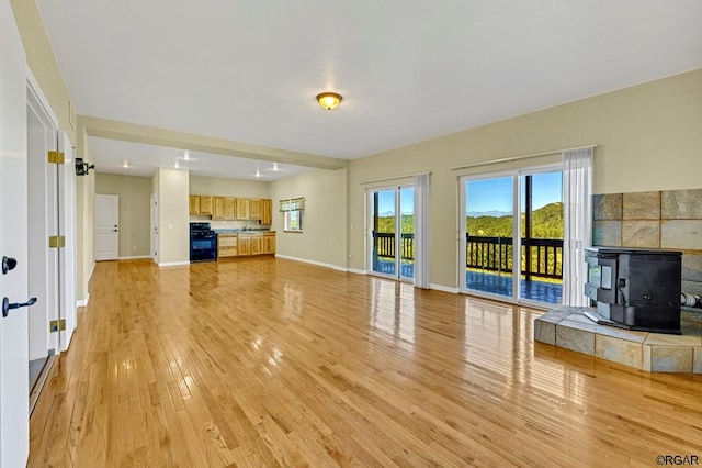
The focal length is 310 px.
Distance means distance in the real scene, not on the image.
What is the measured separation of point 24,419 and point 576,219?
512cm

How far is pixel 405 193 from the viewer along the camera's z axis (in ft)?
21.6

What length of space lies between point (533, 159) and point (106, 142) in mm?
7357

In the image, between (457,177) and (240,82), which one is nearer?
(240,82)

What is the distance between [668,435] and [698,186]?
108 inches

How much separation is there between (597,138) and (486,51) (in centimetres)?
213

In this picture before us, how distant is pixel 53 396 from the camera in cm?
221

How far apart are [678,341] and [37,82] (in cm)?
544

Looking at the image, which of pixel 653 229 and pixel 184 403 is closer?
pixel 184 403

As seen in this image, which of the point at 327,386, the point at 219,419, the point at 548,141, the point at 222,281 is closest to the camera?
the point at 219,419

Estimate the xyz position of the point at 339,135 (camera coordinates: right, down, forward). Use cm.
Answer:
(-20, -174, 556)

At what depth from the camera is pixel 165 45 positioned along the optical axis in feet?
9.17

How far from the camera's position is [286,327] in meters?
3.63

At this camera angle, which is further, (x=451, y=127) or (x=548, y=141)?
(x=451, y=127)

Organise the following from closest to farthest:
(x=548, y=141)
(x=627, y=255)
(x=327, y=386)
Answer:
(x=327, y=386)
(x=627, y=255)
(x=548, y=141)

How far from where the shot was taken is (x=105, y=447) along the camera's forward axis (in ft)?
5.59

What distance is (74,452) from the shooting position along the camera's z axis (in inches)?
65.6

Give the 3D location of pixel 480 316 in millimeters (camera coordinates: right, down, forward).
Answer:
(1701, 1084, 4105)

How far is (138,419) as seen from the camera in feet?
6.40

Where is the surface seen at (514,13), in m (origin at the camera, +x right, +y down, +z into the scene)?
(1.23, -1.65, 2.36)

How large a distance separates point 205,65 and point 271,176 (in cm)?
707

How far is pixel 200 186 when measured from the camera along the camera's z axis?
10055 millimetres

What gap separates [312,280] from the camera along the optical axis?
6.59m
